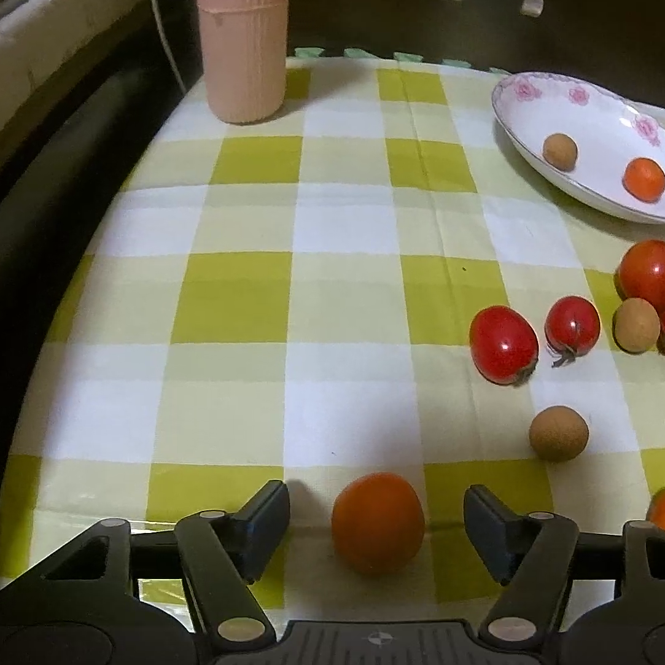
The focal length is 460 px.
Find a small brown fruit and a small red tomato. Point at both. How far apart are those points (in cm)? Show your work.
Small brown fruit: at (634, 320), depth ≈ 21.5 cm
Small red tomato: at (501, 337), depth ≈ 19.3 cm
Difference across the image ≈ 8.3 cm
Depth difference = 21.5 - 19.3 = 2.2 cm
Distance = √(difference across the image² + depth difference²) = √(8.3² + 2.2²) = 8.6 cm
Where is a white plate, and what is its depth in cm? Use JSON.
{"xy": [535, 107], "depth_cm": 31.0}
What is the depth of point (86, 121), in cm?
21.5
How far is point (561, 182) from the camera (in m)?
0.248
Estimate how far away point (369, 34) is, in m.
0.336
